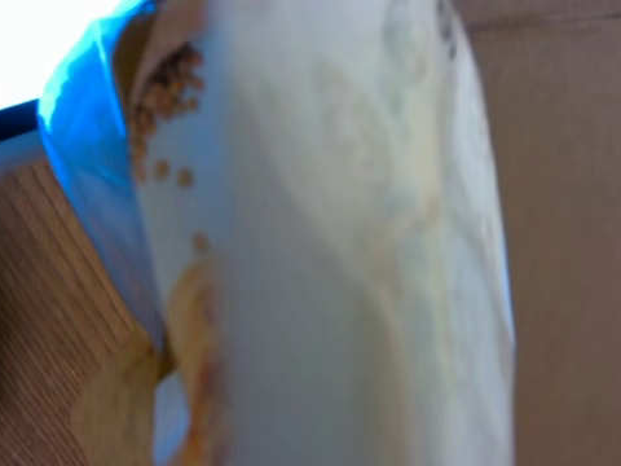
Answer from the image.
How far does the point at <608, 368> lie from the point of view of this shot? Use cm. 26 cm.
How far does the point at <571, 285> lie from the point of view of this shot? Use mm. 233 mm.
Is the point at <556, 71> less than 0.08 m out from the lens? No.
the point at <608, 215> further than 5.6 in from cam Yes.
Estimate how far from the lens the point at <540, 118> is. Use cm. 19 cm.
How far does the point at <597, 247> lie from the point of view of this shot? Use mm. 218 mm.
